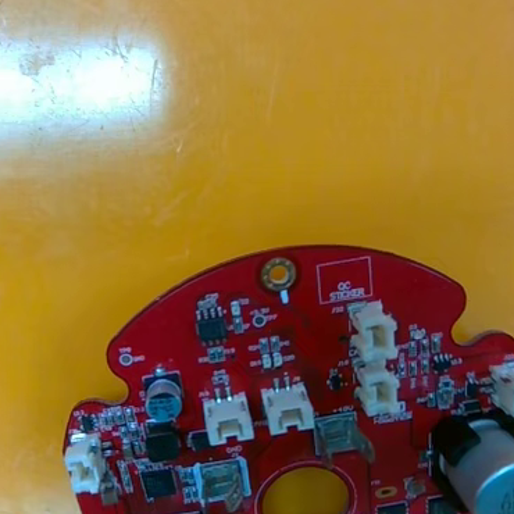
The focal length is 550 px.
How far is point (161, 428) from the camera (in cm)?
10.5
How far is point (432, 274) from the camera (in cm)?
9.7
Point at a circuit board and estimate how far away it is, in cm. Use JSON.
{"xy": [245, 375], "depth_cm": 10.3}
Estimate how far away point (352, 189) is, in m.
0.106
